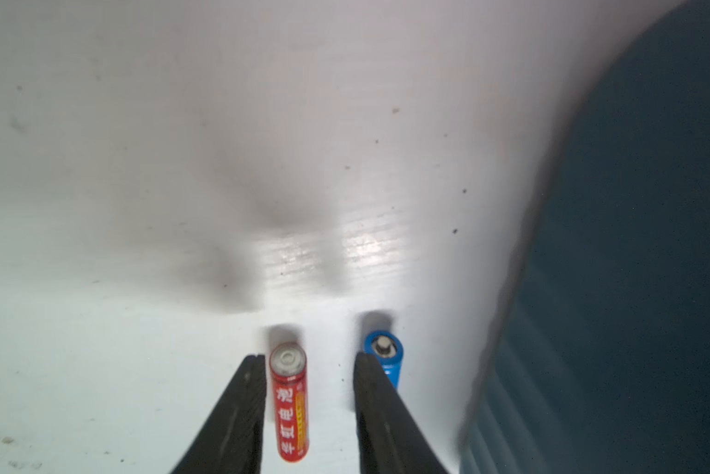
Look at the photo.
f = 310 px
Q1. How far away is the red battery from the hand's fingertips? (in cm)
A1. 2.4 cm

